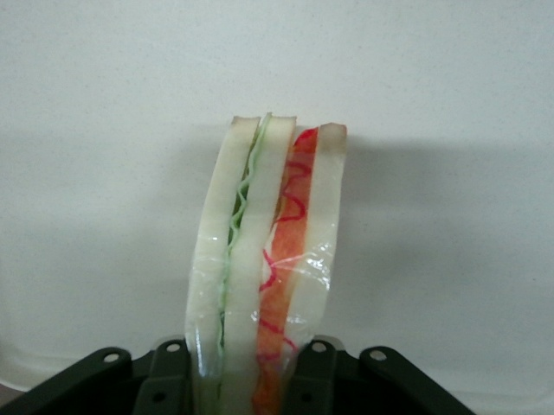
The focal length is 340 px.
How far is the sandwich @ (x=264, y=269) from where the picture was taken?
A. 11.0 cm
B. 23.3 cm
A.
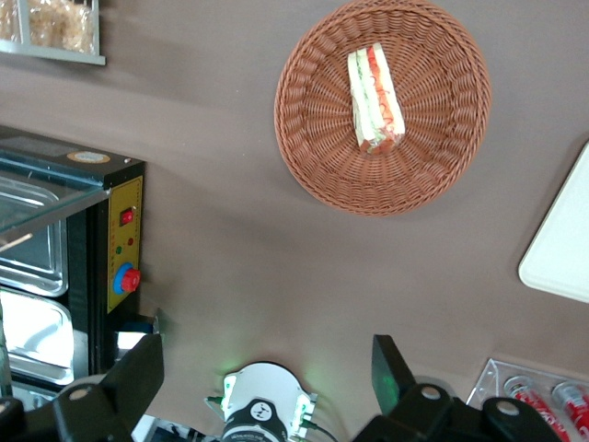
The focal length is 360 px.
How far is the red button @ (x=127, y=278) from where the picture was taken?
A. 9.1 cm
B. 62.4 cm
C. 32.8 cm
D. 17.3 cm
B.
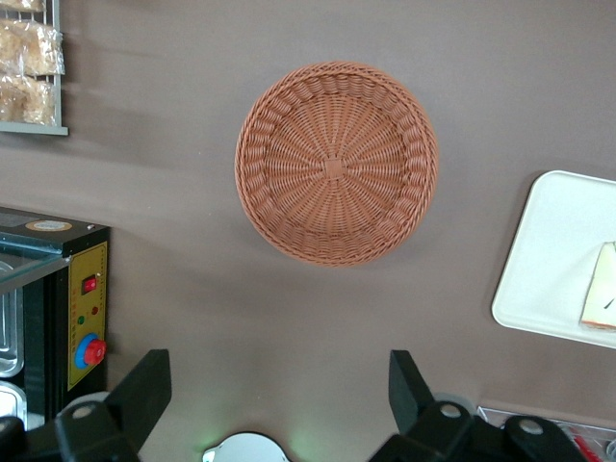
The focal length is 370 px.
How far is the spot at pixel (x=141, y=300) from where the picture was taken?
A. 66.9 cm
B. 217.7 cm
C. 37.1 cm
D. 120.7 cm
A.
